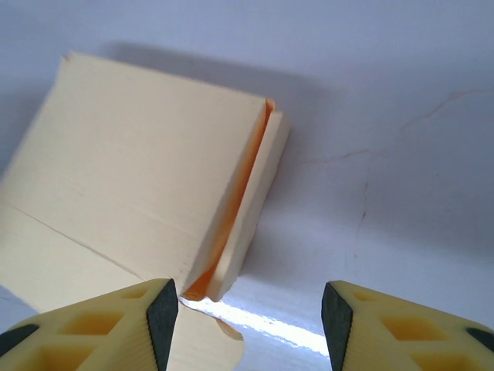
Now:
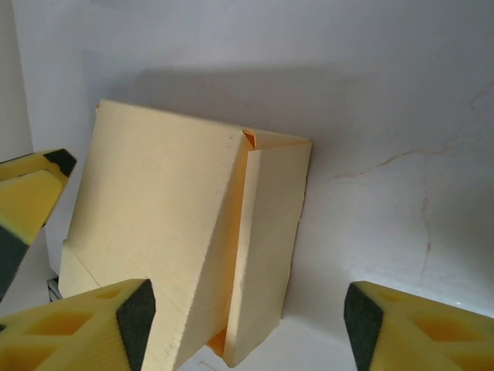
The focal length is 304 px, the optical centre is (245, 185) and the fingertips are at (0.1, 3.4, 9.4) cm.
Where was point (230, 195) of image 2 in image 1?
[247, 149]
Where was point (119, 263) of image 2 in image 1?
[99, 208]
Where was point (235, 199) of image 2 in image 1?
[250, 154]
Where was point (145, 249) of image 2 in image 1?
[145, 192]
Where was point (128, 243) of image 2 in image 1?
[117, 188]
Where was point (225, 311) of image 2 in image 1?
[219, 250]
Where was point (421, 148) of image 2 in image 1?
[371, 150]
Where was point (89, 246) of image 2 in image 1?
[43, 197]
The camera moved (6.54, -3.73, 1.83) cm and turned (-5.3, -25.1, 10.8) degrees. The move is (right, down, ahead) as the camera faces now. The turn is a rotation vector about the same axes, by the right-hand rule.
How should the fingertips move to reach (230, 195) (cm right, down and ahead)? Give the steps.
Match in image 1: (247, 149)
Lens distortion: small
Corrected for the turn = (247, 149) rotated by (5.3, 25.1, -10.8) degrees = (379, 101)
Shift in x = 379 - 230 = 149 px
Pixels from centre = 379 - 245 = 134 px
Depth = (focal length · move right - pixels from centre · move ahead) / shift = (304 · 6.54 - 134 · 1.83) / 149 = (1988.16 - 245.22) / 149 = 1742.94 / 149 = 11.7 cm
Right of the camera = (x - centre x) · depth / focal length = (230 - 245) · 11.7 / 304 = -0.6 cm
Down from the camera = (y - centre y) · depth / focal length = (195 - 185) · 11.7 / 304 = 0.4 cm
Offset = (right, down, depth) - fingertips = (-0.6, 0.4, 11.7) - (0.1, 3.4, 9.4) = (-0.7, -3.0, 2.3) cm
Between the fingers? no
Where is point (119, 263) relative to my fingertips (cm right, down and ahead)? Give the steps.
Match in image 1: (99, 208)
Lens distortion: small
Corrected for the turn = (99, 208) rotated by (5.3, 25.1, -10.8) degrees = (245, 191)
Shift in x = 245 - 119 = 126 px
Pixels from centre = 245 - 245 = 0 px
Depth = (focal length · move right - pixels from centre · move ahead) / shift = (304 · 6.54 - 0 · 1.83) / 126 = (1988.16 - 0) / 126 = 1988.16 / 126 = 15.8 cm
Right of the camera = (x - centre x) · depth / focal length = (119 - 245) · 15.8 / 304 = -6.5 cm
Down from the camera = (y - centre y) · depth / focal length = (263 - 185) · 15.8 / 304 = 4.1 cm
Offset = (right, down, depth) - fingertips = (-6.5, 4.1, 15.8) - (0.1, 3.4, 9.4) = (-6.6, 0.7, 6.4) cm
Between the fingers? no
